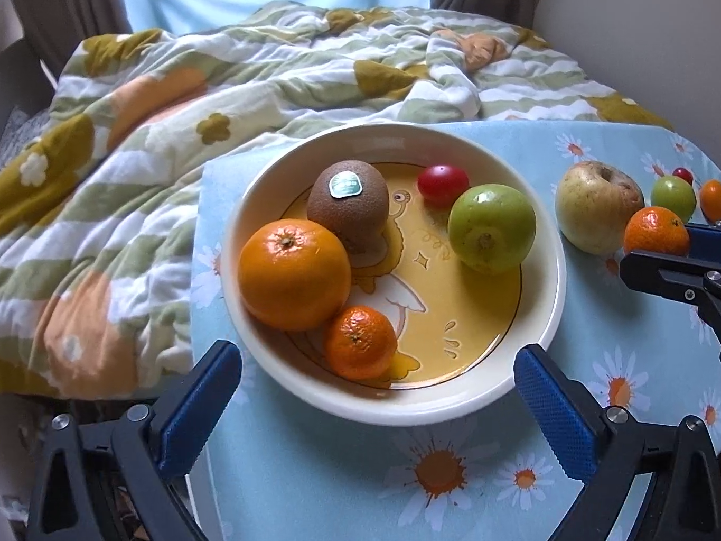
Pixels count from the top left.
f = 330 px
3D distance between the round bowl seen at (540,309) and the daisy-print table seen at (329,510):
16 centimetres.
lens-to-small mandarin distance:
14 centimetres.
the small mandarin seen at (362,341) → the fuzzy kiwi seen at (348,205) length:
7 centimetres.
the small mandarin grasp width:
3 centimetres.
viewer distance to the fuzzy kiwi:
18 centimetres.
